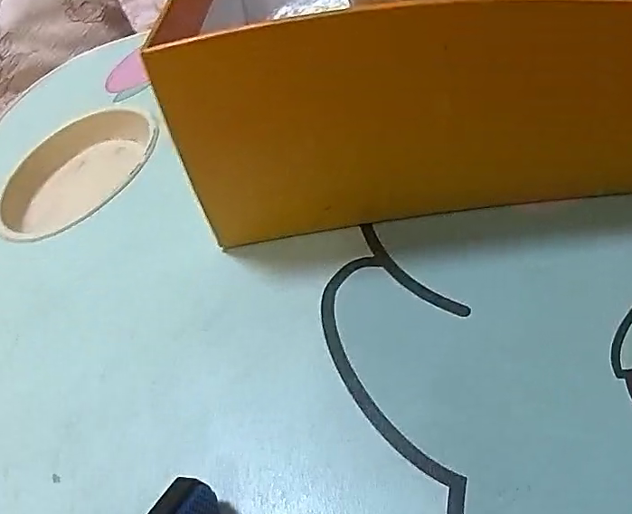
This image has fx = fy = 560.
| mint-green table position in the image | [90, 356] |
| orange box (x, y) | [528, 119] |
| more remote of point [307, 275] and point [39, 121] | Point [39, 121] |
